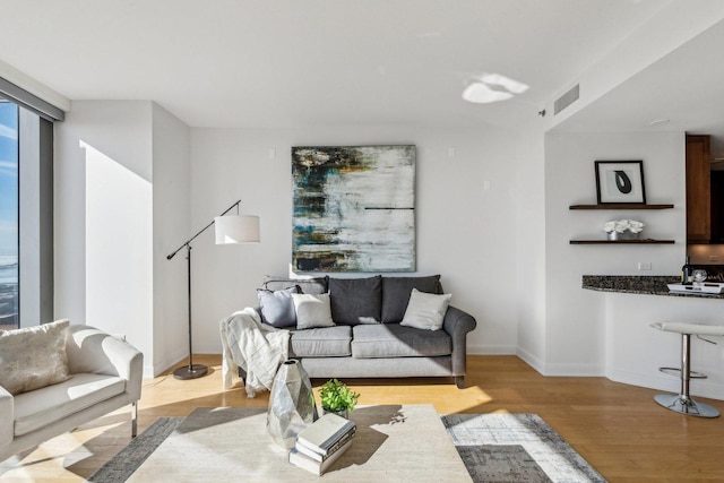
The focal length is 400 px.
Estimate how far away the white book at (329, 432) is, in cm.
175.5
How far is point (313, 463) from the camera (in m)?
1.674
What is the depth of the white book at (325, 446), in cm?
169.1
